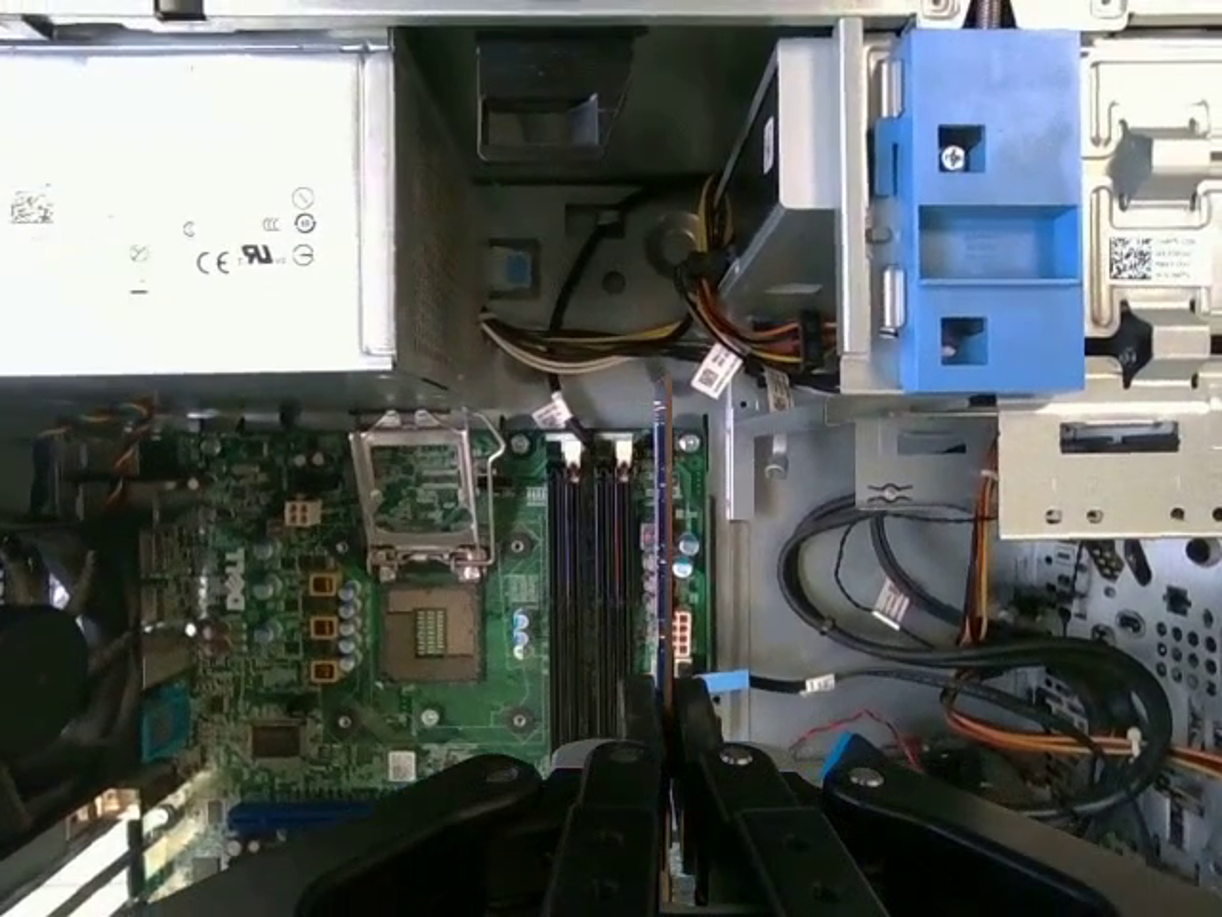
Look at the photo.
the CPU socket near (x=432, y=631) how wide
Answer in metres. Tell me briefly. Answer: About 0.041 m, judging by the image.
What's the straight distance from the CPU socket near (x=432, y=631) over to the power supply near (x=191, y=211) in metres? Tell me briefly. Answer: Somewhere around 0.195 m.
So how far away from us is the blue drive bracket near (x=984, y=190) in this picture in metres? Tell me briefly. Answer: Looks like 0.167 m.
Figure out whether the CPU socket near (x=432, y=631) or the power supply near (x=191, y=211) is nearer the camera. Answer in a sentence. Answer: The power supply is the nearer one.
